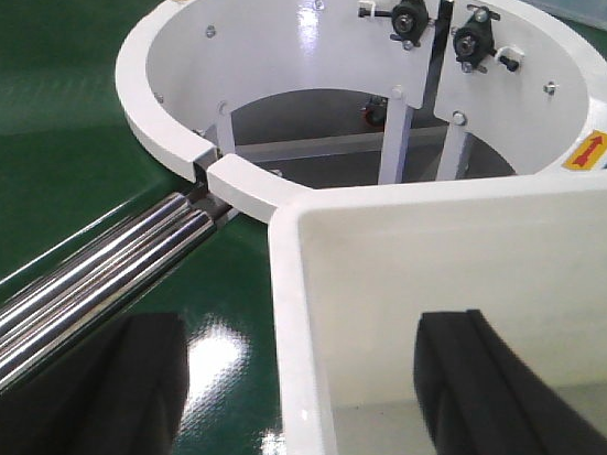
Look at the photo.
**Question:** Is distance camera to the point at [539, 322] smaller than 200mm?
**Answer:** No.

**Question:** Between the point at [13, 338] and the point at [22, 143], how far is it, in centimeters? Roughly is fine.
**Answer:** 28

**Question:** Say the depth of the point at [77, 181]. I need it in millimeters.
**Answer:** 615

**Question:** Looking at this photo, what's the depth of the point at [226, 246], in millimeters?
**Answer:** 549

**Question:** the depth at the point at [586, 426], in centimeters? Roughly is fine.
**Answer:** 8

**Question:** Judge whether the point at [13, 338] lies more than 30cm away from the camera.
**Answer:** Yes.

